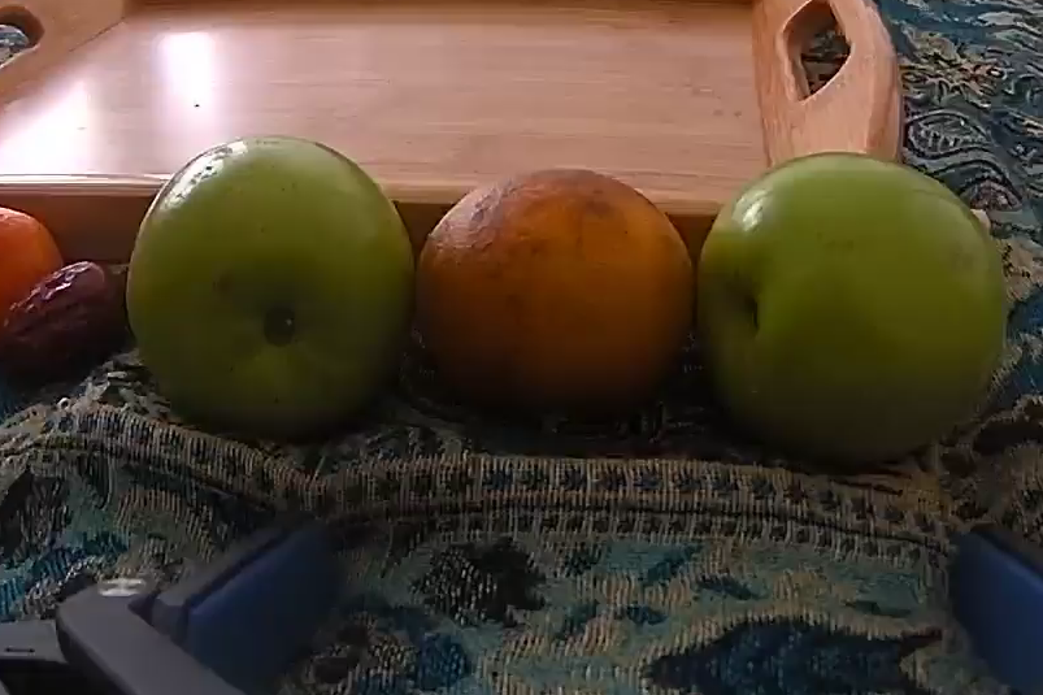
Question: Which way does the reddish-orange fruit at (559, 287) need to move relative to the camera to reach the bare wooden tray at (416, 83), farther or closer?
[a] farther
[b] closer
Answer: a

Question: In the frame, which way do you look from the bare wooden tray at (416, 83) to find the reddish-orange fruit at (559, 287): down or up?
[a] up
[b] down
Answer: b

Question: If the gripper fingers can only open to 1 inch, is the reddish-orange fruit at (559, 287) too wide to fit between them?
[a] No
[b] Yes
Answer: b

